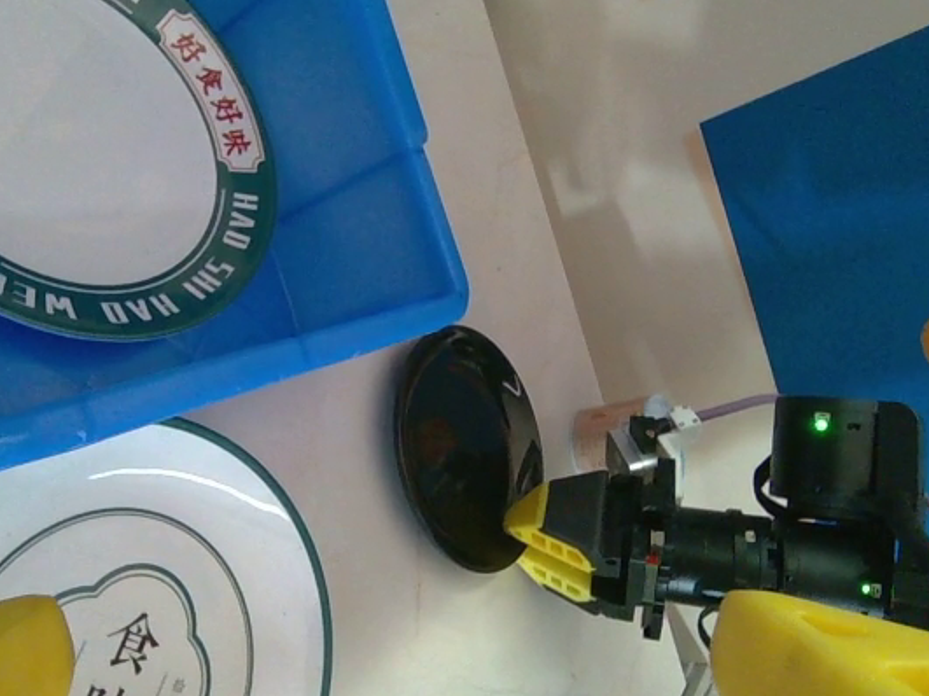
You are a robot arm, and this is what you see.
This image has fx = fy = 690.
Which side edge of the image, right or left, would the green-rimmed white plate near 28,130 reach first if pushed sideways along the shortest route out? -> left
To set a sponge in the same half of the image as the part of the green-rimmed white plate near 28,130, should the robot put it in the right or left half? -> left
